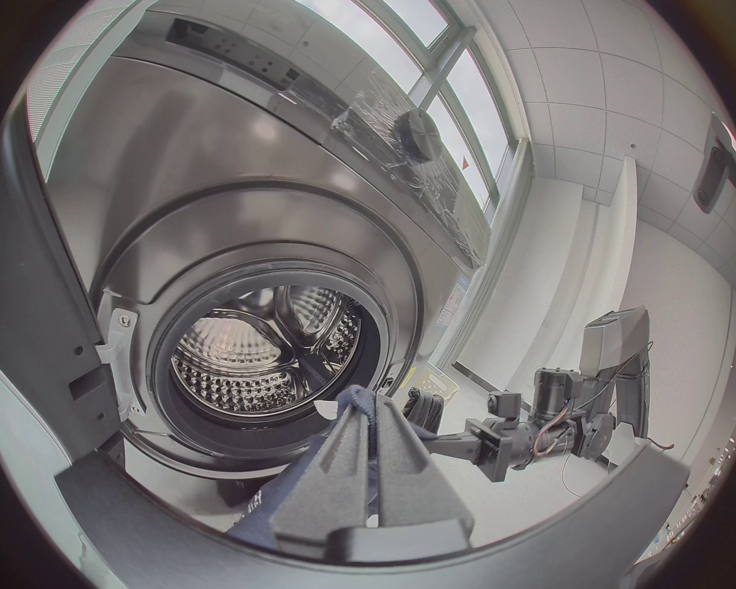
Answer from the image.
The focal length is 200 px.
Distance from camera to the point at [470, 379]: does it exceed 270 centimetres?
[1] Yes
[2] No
2
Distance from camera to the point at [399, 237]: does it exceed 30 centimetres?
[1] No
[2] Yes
1
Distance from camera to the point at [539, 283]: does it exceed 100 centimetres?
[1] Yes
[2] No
1
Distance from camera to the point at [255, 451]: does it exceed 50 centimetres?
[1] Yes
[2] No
2
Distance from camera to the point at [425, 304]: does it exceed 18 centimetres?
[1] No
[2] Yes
2
